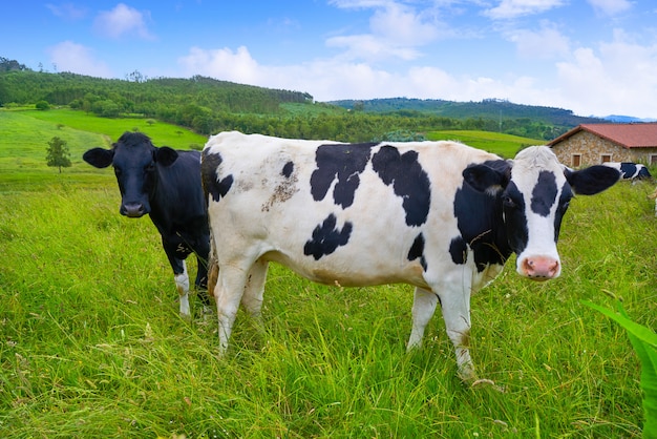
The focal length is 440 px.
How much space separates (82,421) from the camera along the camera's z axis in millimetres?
2549

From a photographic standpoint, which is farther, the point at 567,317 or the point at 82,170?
the point at 82,170

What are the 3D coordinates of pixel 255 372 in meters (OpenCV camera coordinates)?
(-0.50, 1.04, 3.02)

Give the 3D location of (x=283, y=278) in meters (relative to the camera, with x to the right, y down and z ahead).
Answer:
(-0.54, 0.71, 5.35)

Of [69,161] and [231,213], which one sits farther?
[69,161]

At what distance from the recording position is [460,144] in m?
3.63

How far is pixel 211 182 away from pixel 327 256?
1.27 m

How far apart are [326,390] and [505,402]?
42.9 inches

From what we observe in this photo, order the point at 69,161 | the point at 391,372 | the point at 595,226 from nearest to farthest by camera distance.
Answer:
the point at 391,372, the point at 595,226, the point at 69,161

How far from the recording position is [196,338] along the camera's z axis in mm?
3418

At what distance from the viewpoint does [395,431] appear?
2.47m

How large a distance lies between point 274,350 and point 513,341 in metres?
1.76

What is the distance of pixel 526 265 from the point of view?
9.14ft

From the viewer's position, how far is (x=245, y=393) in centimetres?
284

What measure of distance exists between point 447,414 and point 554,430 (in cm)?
63

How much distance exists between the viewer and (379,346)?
3242 millimetres

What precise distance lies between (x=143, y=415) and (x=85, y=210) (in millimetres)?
7630

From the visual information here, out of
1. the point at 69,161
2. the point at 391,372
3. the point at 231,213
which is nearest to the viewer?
the point at 391,372

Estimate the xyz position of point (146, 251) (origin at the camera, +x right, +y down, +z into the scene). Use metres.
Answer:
(-2.62, 0.46, 6.39)

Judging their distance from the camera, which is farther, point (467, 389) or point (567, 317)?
point (567, 317)

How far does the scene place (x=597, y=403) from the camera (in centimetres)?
284

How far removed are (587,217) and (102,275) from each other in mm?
7232

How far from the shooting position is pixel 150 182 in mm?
4883
